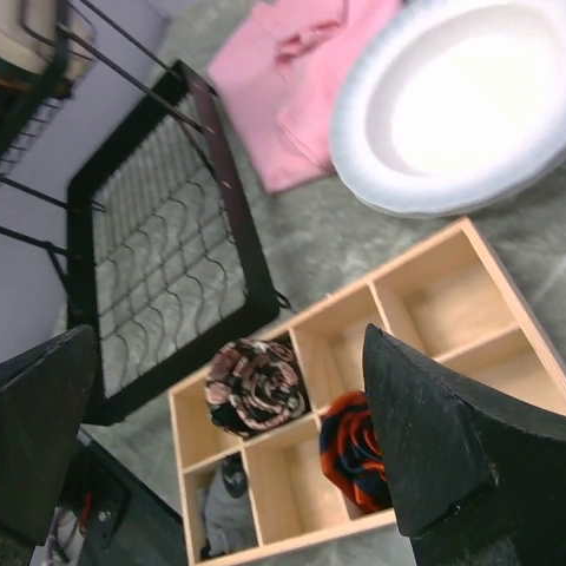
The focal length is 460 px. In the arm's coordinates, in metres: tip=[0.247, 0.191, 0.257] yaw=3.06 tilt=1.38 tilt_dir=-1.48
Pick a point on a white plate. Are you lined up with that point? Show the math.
White plate: at (473, 94)
Spot straight below the gripper: (483, 422)
Offset right in the picture ≈ 0.052 m (as if seen from straight overhead; perspective puts the point's pixel left of the landing spot)
Offset up in the picture ≈ 0.244 m
Picture right, in the arm's axes = (cos(yaw), sin(yaw)) = (cos(3.06), sin(3.06)) = (-0.997, 0.082)
Picture up, in the arm's axes = (-sin(yaw), cos(yaw)) = (-0.082, -0.997)
Move = offset right · picture right + offset up · picture up = 0.052 · (-0.997, 0.082) + 0.244 · (-0.082, -0.997) = (-0.072, -0.239) m
Goal = tip + move = (0.247, 0.191) + (-0.072, -0.239) = (0.175, -0.048) m
Distance to move = √((-0.072)² + (-0.239)²) = 0.250 m
Lined up (within 0.02 m)? 0.250 ≥ 0.02, so no
